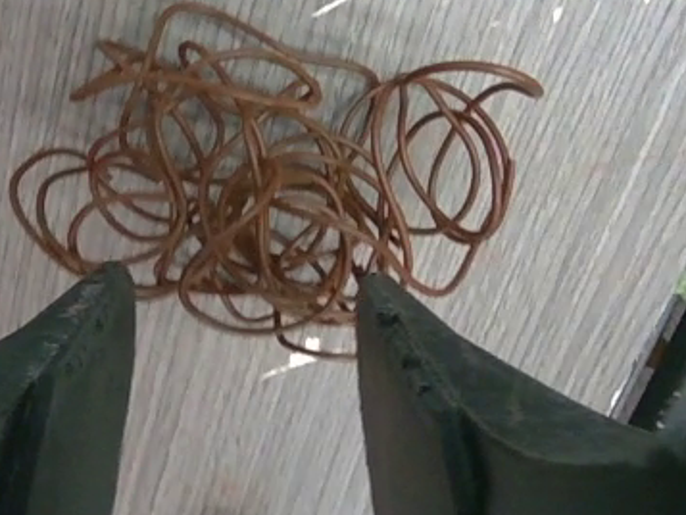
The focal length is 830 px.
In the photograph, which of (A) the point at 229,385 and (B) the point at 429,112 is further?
(A) the point at 229,385

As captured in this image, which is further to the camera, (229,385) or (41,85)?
(229,385)

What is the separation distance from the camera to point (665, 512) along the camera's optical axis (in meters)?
0.048

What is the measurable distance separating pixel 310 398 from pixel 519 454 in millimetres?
185

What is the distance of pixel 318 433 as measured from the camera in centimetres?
25.6

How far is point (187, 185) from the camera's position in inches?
8.21

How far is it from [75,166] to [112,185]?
1.0cm

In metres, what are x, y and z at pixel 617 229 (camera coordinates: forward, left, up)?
(0.242, -0.076, 0.008)

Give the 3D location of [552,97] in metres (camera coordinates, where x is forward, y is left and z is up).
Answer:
(0.219, -0.054, 0.042)

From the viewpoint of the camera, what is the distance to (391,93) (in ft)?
0.690

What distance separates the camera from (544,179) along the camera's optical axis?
0.230 meters

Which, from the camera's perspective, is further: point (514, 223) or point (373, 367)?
point (514, 223)

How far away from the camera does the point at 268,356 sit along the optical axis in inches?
9.45

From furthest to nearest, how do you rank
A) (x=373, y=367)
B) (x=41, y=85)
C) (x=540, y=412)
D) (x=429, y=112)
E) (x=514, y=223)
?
(x=514, y=223), (x=429, y=112), (x=41, y=85), (x=373, y=367), (x=540, y=412)

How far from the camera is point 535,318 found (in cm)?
25.1

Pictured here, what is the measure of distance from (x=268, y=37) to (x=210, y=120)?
27 millimetres

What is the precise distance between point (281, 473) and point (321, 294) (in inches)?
2.65

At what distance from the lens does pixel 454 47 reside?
208mm

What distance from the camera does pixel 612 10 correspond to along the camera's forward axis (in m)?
0.211

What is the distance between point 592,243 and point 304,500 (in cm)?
11.7

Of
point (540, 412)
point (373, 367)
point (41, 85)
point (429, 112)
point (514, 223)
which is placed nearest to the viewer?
point (540, 412)

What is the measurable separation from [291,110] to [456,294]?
76 millimetres

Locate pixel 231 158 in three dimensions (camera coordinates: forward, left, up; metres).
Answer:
(0.210, 0.029, 0.025)
